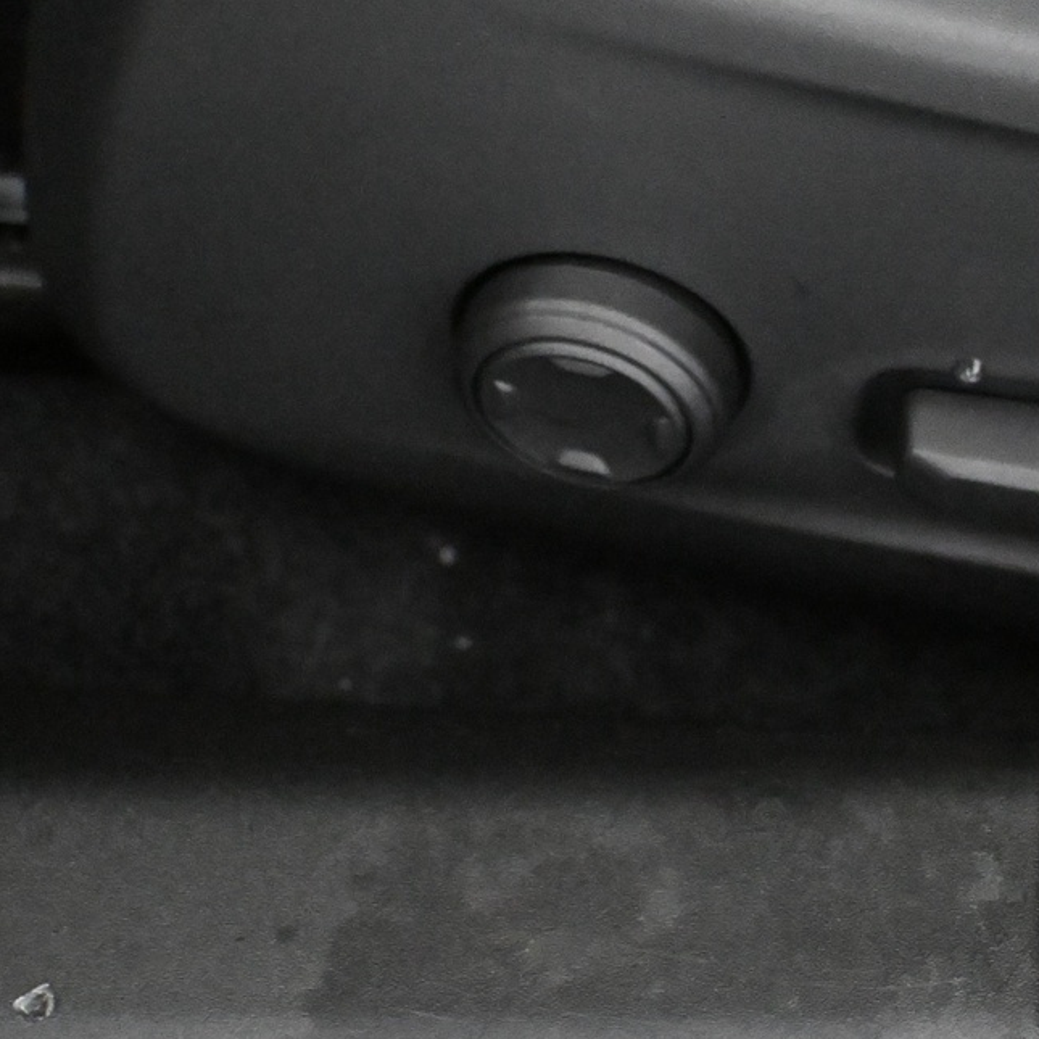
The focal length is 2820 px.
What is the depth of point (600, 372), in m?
0.490
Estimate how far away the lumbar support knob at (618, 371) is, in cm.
49.7
